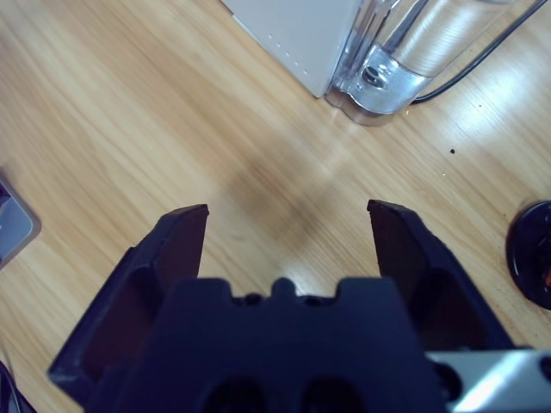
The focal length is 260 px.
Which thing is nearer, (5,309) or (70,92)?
(5,309)

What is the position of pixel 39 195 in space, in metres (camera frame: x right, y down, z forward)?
(-0.221, -0.021, 0.228)

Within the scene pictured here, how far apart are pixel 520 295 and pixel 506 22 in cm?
30.8

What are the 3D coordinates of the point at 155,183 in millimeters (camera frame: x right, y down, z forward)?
(-117, -32, 236)

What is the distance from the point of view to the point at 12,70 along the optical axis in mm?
238

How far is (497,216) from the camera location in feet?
0.840

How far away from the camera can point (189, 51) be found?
253 mm

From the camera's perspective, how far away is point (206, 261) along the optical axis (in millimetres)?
232

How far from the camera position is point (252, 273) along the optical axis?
233mm

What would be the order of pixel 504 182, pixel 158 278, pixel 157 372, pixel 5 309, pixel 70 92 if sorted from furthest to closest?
pixel 504 182 → pixel 70 92 → pixel 5 309 → pixel 158 278 → pixel 157 372

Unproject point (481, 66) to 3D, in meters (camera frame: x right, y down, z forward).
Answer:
(0.218, -0.167, 0.274)

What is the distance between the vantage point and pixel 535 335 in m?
0.245

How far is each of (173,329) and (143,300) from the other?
0.113ft

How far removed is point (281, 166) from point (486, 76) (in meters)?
0.250

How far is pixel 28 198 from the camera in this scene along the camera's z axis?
0.227 m

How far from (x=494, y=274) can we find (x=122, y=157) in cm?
37.5

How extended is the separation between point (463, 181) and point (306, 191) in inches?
6.37

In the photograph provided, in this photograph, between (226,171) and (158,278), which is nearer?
(158,278)

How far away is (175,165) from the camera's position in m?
0.239

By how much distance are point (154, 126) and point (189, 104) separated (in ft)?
0.130

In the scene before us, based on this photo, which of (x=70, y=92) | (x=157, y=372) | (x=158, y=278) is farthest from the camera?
(x=70, y=92)

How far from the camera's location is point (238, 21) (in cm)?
26.0

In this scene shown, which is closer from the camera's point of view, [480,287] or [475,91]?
[480,287]
